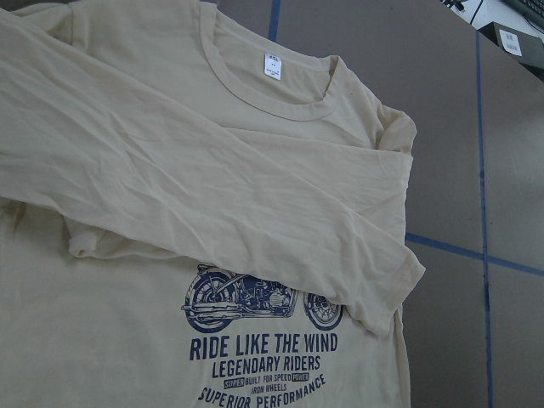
Query: Would you say the neck label located at 271,65 lies more than 29 cm from where the camera is? Return JSON.
Result: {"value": true}
Query: Which of the surface at 361,15 and the surface at 46,25 is the camera farther from? Return JSON.
Result: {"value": "surface at 361,15"}
Query: what depth is the surface at 143,125 at
Use centimeters. Return JSON.
Result: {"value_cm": 32.8}
Query: Work out how far the surface at 142,223 is from the camera's viewpoint. Use centimeters. Return JSON.
Result: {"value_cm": 29.4}
